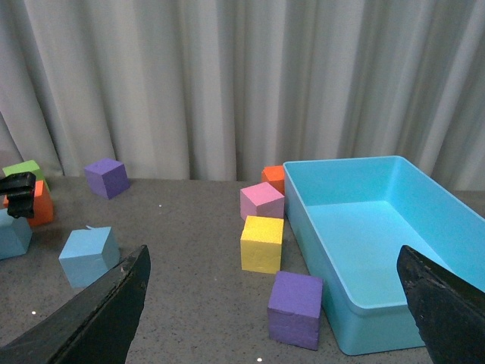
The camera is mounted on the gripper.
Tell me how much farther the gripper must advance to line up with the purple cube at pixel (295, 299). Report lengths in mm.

154 mm

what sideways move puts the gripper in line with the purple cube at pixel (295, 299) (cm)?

right by 5.1 cm

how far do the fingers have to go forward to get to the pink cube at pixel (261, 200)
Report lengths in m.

0.354 m

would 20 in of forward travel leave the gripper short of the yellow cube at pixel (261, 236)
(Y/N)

N

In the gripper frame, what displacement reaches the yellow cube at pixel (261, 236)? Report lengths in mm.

right by 18 mm; down by 205 mm; forward by 256 mm

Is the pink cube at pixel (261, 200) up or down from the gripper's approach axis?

down

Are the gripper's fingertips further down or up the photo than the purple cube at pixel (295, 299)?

up

